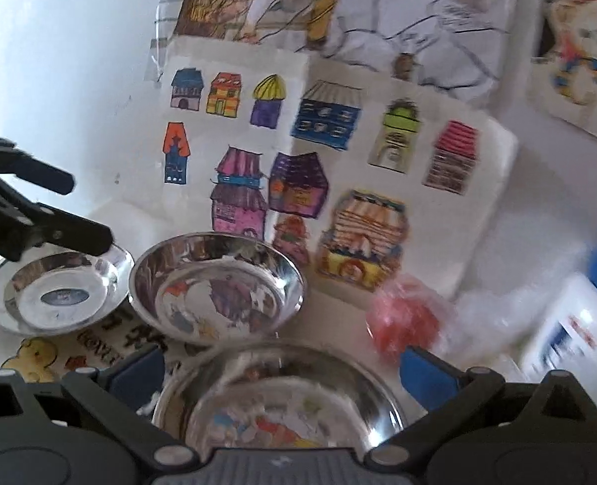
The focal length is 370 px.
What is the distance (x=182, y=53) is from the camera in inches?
14.47

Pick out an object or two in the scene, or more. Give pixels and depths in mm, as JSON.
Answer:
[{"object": "flat steel plate", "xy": [60, 294], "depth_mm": 311}, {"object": "house drawing", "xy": [316, 162], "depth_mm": 351}]

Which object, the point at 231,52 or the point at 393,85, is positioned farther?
the point at 231,52

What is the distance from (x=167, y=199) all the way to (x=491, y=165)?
1.261 feet

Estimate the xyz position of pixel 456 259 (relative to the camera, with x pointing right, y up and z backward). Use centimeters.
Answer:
(14.9, -1.5, -32.3)

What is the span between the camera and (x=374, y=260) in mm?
357

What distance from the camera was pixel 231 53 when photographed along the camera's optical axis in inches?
13.53

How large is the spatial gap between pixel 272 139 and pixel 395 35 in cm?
16.1

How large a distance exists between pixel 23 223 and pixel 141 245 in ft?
0.933

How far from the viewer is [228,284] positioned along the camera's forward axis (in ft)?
1.165

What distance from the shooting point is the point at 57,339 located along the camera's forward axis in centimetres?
26.3

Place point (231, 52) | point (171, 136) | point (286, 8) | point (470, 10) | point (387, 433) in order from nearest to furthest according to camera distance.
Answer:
point (387, 433) → point (470, 10) → point (286, 8) → point (231, 52) → point (171, 136)

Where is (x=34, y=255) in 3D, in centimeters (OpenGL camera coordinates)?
(-28.9, -1.1, -32.6)

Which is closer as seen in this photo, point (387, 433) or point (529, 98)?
point (387, 433)

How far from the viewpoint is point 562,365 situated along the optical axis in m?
0.207

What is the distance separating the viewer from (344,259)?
14.56 inches

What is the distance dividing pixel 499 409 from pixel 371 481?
0.154 feet

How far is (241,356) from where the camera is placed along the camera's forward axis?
10.61 inches
